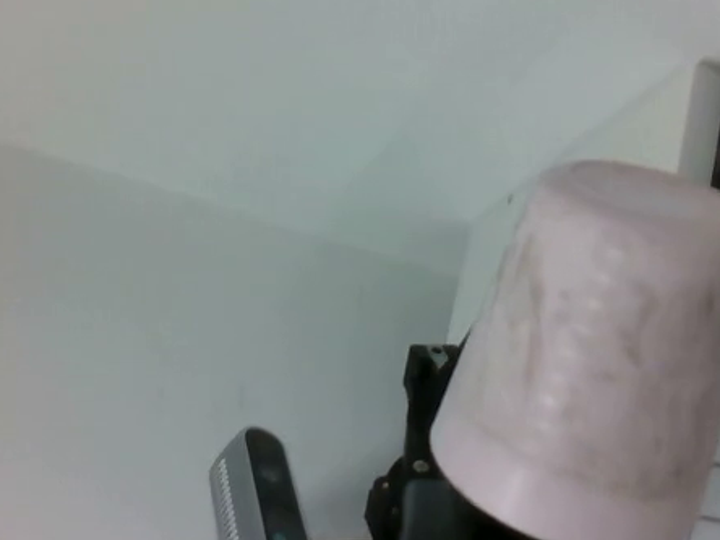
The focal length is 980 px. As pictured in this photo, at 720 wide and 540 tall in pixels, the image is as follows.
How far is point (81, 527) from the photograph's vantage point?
4.440 ft

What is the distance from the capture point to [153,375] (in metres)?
1.412

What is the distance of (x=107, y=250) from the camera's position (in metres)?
1.420

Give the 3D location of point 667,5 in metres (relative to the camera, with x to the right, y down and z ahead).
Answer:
(0.238, -0.205, 0.781)

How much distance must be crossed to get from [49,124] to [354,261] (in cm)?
49.9

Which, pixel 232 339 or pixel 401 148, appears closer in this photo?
pixel 401 148

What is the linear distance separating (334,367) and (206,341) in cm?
19.9

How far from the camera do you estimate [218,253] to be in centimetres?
146.4

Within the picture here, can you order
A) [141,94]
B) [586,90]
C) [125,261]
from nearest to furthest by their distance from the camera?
[586,90], [141,94], [125,261]

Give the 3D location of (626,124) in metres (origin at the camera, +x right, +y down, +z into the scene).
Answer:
(0.250, -0.138, 0.942)

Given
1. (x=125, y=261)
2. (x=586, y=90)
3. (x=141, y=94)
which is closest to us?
(x=586, y=90)

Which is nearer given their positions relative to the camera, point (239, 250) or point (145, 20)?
point (145, 20)

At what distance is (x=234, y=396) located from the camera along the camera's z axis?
143.9 cm

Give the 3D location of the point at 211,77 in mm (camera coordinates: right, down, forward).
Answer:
(-161, -209, 1058)

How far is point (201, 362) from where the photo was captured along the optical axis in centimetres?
143.3

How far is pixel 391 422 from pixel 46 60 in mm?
734

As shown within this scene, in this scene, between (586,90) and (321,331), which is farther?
(321,331)

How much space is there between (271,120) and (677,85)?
0.462 meters

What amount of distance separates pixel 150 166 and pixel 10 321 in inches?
11.68

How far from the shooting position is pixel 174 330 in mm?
1430

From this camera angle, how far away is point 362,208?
1.351 metres

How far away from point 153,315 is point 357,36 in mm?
655

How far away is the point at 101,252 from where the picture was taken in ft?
4.652
